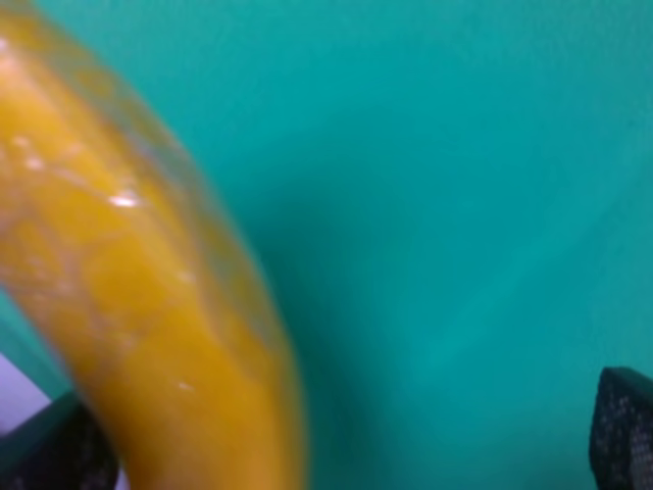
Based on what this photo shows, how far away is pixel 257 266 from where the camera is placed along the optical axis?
296mm

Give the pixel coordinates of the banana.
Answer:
[122, 306]

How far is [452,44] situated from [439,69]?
12 millimetres

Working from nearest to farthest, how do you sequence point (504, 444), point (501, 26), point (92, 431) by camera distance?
point (92, 431)
point (501, 26)
point (504, 444)

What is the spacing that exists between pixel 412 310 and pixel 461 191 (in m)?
0.062

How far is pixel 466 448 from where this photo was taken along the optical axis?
313 mm

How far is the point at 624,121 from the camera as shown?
0.934 ft

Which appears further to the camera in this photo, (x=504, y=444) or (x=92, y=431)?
(x=504, y=444)

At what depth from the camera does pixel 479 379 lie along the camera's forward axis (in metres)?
0.308

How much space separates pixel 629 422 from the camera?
0.111m

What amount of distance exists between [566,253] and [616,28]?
10.3 cm

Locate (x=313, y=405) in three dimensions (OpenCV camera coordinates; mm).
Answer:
(-7, 80, 311)

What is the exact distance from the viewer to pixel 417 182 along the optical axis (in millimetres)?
291

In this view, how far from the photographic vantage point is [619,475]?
11.6cm

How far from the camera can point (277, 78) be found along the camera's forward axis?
0.285 m

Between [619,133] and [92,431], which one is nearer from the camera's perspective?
[92,431]

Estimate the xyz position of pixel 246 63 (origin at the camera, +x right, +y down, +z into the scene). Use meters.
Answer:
(-0.037, -0.083, 0.284)

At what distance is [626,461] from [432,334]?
191 millimetres
